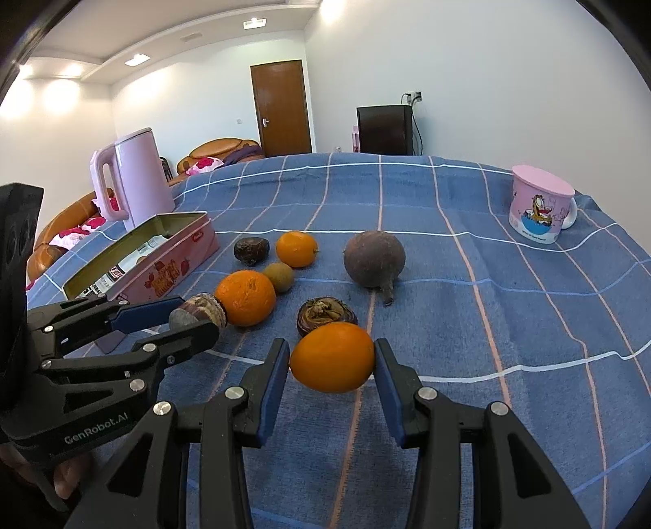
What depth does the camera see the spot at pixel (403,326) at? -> It's roughly 16.7 centimeters from the lens.
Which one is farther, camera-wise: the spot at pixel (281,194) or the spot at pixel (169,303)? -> The spot at pixel (281,194) is farther.
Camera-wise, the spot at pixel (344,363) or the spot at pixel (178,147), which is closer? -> Closer: the spot at pixel (344,363)
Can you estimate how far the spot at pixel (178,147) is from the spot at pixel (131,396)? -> It's about 458.0 centimeters.
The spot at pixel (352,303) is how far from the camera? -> 19.3 centimeters.
